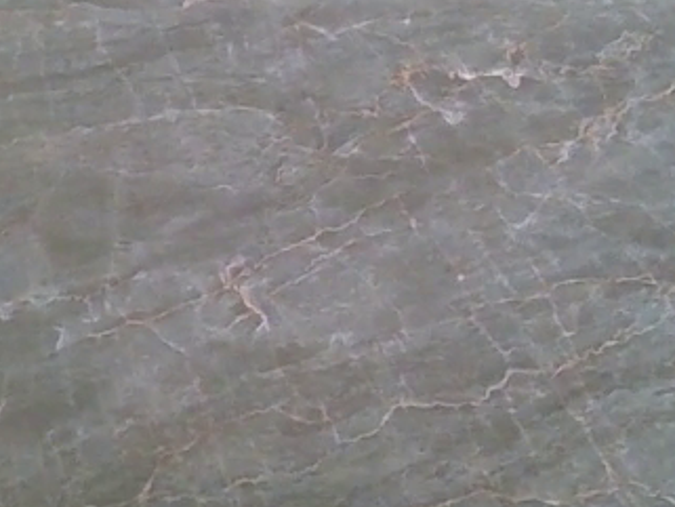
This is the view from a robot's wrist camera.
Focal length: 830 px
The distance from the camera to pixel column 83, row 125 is 0.240 metres.
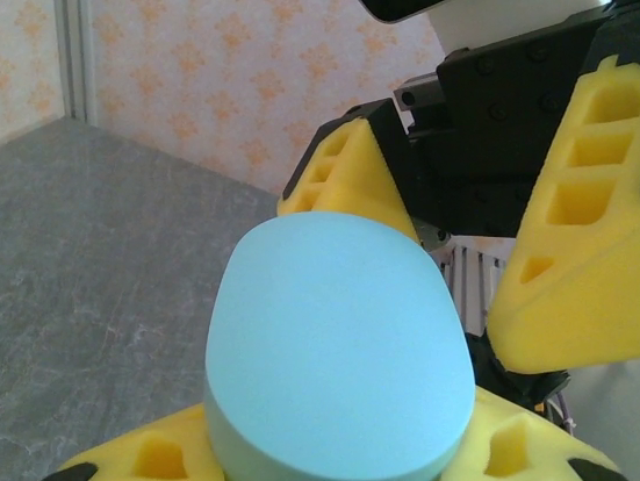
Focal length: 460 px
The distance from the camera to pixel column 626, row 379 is 0.649 metres.
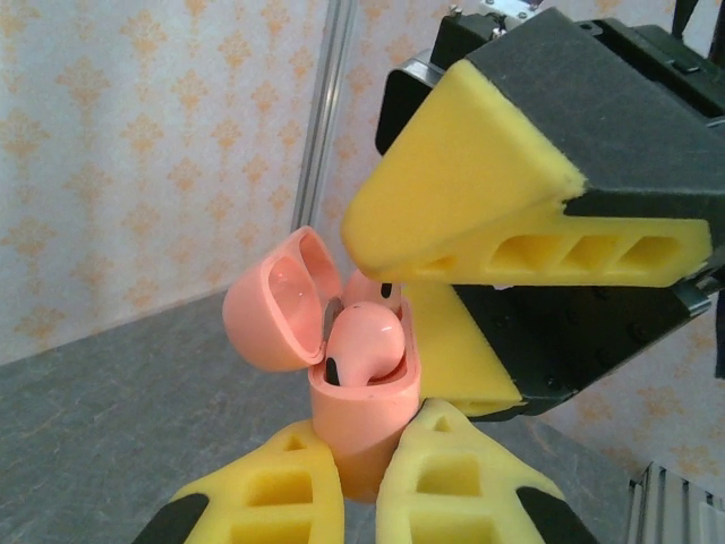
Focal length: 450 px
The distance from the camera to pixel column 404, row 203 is 0.078 metres.
